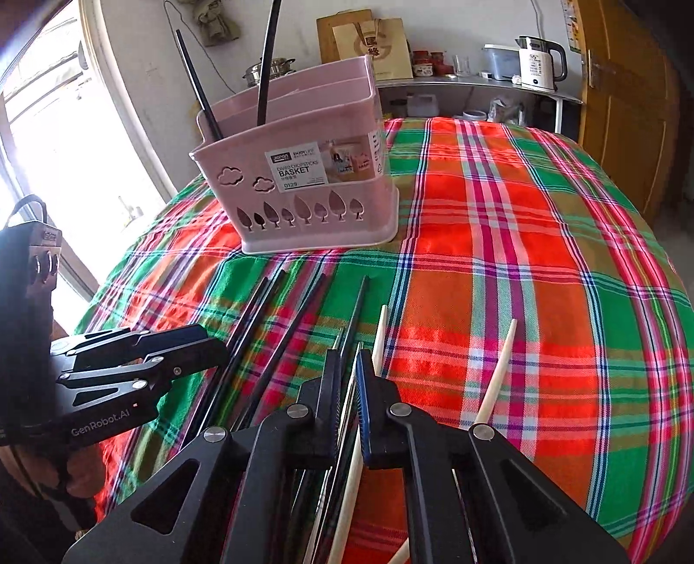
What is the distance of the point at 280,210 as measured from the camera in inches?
7.86

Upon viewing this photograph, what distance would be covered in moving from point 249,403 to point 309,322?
65mm

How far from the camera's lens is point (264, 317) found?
18.2 centimetres

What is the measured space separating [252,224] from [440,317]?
0.167m

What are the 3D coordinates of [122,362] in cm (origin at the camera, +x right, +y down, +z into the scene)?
(-15.8, 5.1, 13.5)

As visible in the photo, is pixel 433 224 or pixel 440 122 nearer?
pixel 433 224

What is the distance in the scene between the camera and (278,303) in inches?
7.32

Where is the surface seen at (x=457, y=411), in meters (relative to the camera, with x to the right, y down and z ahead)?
(0.055, 0.059, 0.113)

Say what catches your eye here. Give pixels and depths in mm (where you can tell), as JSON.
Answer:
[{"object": "white kettle", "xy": [540, 65]}, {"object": "wooden door", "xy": [629, 109]}, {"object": "window", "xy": [39, 130]}, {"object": "pink divided chopstick basket", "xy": [304, 191], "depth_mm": 183}, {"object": "paper bag", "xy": [382, 44]}, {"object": "dark chopstick", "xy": [354, 321], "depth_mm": 161}]

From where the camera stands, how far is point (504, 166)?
0.250 meters

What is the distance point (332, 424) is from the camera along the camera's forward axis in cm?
7.1

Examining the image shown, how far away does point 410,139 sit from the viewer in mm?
340

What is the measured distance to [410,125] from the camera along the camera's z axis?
38.1 cm

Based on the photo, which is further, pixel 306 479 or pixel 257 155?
pixel 257 155

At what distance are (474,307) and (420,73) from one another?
4.288 feet

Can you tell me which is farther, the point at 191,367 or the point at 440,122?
the point at 440,122

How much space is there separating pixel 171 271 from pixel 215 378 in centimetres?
16.5

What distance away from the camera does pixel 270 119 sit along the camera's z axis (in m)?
0.177
